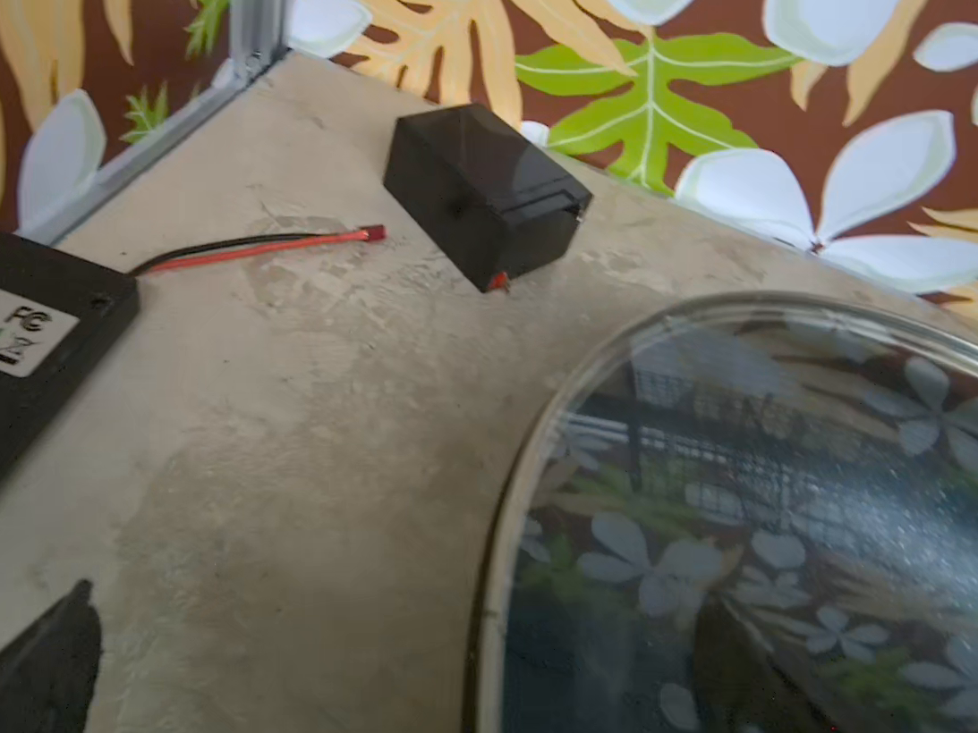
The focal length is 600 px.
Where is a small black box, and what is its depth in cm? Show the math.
Location: (493, 199)
Opposite edges: (400, 118), (554, 259)
Size in the image = √((554 - 400)² + (259 - 118)²) = 209 px
Physical size ≈ 11.7 cm
Depth = focal length × physical size / size in the image = 600 × 11.7 / 209 = 33.6 cm
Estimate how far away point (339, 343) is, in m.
0.286
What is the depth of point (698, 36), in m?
0.421
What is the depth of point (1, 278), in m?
0.237
